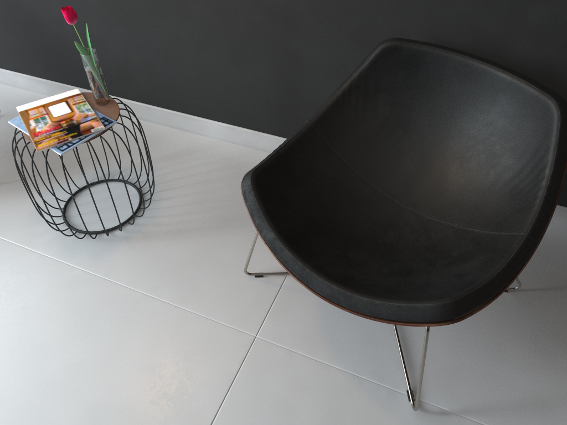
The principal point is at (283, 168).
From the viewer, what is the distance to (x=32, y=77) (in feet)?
8.44

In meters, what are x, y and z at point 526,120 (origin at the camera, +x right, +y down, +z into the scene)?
(0.68, -0.13, 1.36)

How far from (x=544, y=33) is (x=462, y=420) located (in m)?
1.14

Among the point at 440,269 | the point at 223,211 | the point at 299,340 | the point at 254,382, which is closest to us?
the point at 440,269

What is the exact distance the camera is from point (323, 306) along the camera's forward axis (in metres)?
1.61

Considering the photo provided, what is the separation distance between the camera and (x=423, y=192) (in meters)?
1.54

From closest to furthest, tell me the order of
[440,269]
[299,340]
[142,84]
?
[440,269]
[299,340]
[142,84]

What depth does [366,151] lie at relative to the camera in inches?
64.0

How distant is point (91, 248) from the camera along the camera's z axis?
181 centimetres

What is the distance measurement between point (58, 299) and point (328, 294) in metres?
0.97

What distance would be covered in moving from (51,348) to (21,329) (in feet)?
0.45

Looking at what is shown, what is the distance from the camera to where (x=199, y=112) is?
226 cm

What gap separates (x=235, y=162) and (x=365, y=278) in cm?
103

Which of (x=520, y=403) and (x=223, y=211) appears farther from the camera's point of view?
(x=223, y=211)

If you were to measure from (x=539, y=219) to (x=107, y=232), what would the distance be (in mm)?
1460

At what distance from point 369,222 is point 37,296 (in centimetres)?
114

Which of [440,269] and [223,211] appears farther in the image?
[223,211]

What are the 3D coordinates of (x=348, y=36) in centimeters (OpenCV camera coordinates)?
(23, -47, 173)

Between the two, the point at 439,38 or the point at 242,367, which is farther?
the point at 439,38

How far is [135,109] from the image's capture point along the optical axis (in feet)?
7.87

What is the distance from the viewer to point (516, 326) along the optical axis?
155cm

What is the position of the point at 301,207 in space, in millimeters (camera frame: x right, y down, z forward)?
(55, 117, 1485)

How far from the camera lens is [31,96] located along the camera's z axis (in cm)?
261
